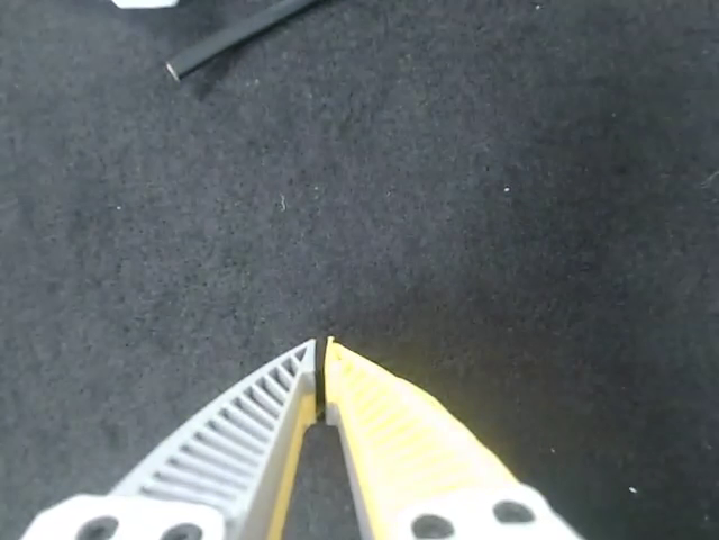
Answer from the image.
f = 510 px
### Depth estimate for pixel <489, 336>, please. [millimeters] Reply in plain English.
Estimated at 135 millimetres.

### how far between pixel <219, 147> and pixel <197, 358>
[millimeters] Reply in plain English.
58 millimetres

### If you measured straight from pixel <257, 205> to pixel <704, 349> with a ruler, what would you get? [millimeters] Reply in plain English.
Best guess: 123 millimetres.

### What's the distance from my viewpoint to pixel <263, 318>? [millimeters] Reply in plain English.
Estimated at 137 millimetres.

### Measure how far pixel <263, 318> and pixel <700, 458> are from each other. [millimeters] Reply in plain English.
About 118 millimetres, straight-line.

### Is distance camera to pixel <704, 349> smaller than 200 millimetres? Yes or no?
yes

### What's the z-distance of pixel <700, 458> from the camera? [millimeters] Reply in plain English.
The depth is 130 millimetres.

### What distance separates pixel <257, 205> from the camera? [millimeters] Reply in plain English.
Somewhere near 140 millimetres.

